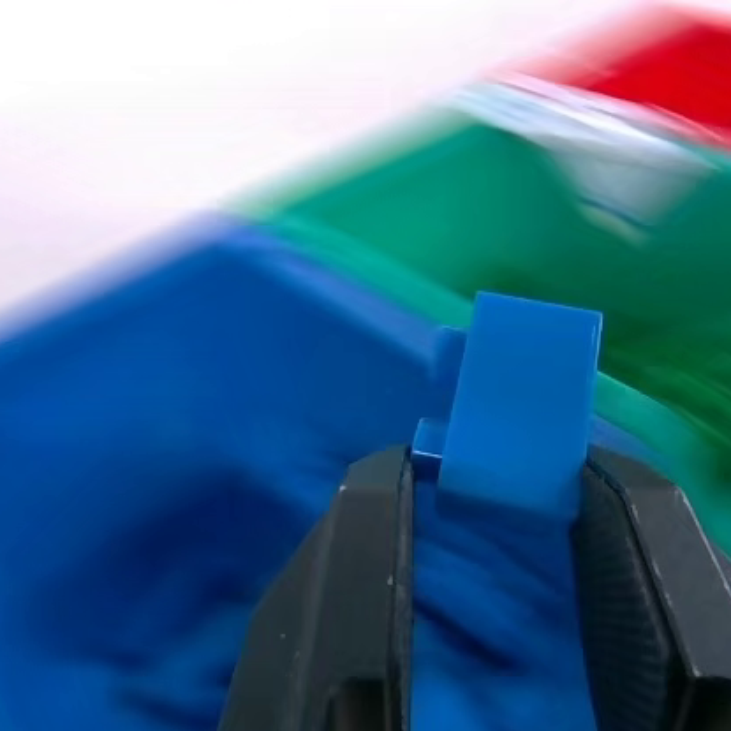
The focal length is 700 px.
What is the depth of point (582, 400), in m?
0.090
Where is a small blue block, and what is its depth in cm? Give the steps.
Position in the image: (520, 404)
Opposite edges: (457, 388), (593, 419)
Size in pixels = sqrt((593 - 457)**2 + (419 - 388)**2) = 139 px
Physical size ~ 1.8 cm
Distance = focal length * physical size / size in pixels = 700 * 1.8 / 139 = 9.1 cm
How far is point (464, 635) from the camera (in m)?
0.158
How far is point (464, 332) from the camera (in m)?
0.098
